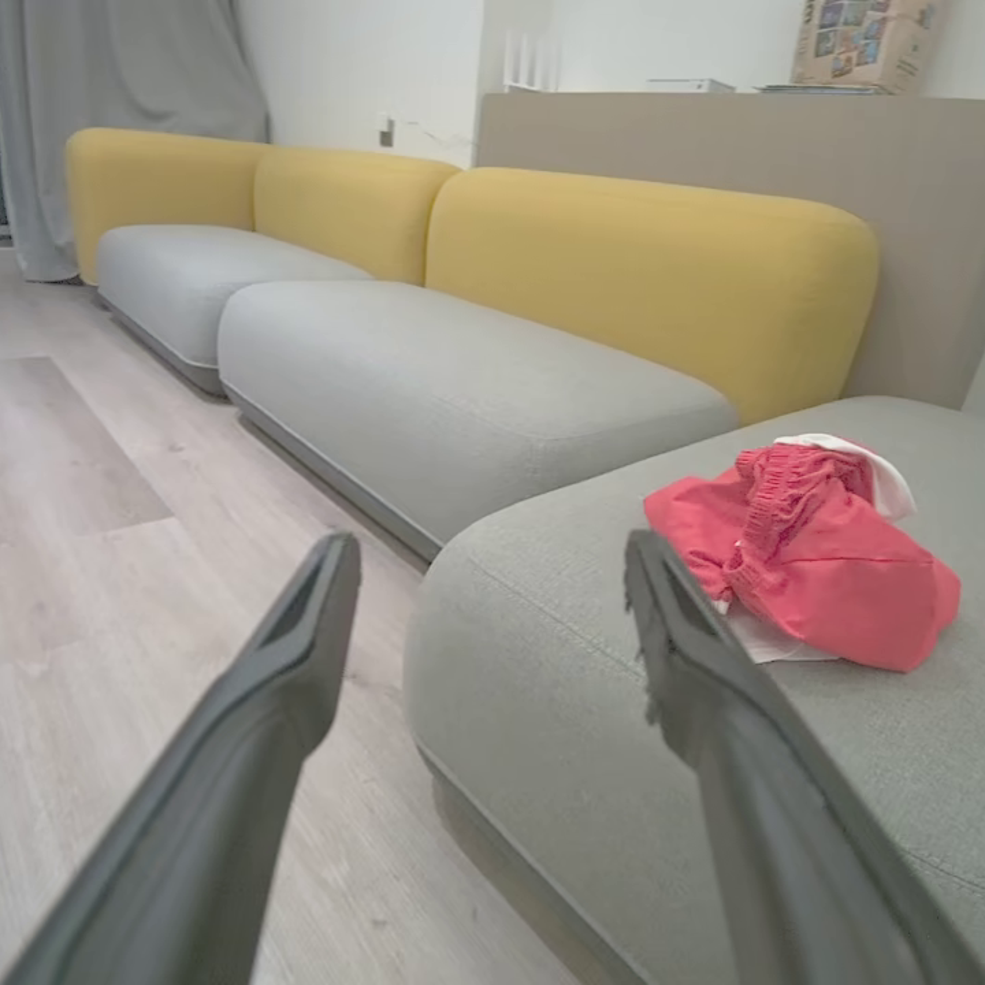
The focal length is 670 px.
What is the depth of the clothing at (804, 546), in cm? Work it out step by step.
Physical span ≈ 13.9 cm
Endpoints: (770, 624), (848, 450)
Span in pixels = sqrt((848 - 770)^2 + (624 - 450)^2) = 191 px
Depth = focal length * physical span / span in pixels = 670 * 13.9 / 191 = 48.8 cm
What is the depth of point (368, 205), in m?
2.057
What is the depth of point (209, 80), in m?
2.919
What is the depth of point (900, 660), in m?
0.470
